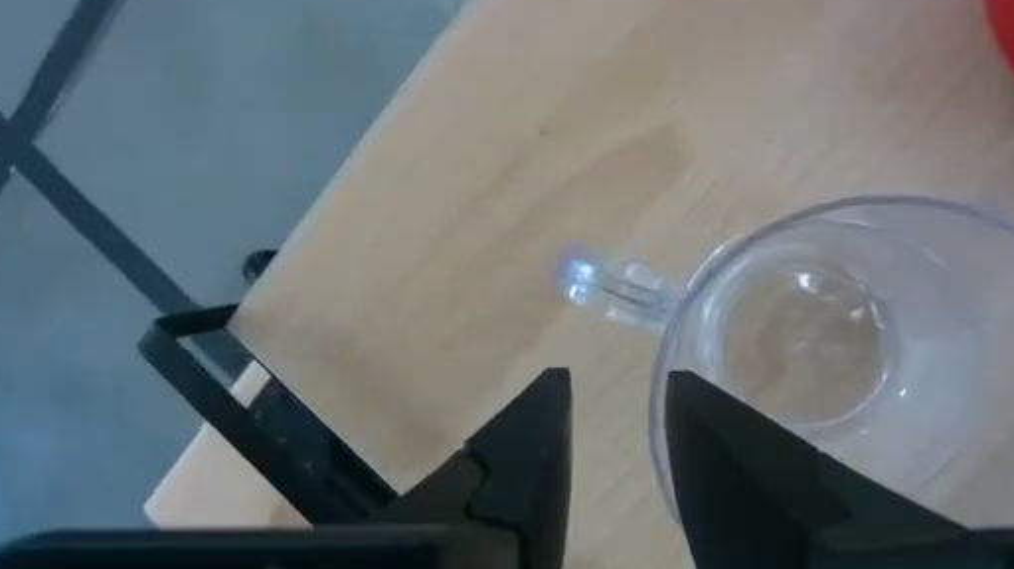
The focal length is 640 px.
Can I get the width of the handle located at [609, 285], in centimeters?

2.0 centimeters

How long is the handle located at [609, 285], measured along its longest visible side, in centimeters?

4.4 centimeters

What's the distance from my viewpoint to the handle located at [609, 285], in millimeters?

229 millimeters

